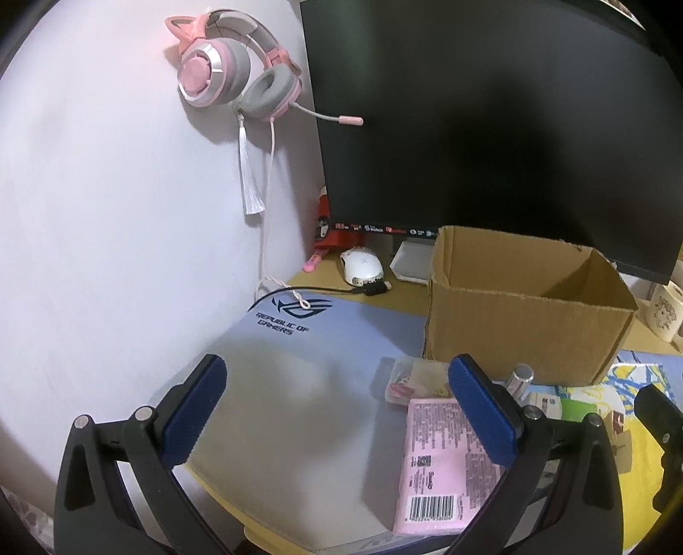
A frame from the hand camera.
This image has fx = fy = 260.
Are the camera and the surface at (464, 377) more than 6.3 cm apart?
Yes.

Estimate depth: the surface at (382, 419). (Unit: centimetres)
21.2

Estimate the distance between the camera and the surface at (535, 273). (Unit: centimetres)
28.6

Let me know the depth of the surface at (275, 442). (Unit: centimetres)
19.6

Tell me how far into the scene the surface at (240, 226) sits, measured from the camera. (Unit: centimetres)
38.7

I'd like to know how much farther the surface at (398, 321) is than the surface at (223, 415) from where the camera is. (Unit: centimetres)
11.4

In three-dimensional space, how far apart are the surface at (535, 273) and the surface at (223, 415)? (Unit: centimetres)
41.4

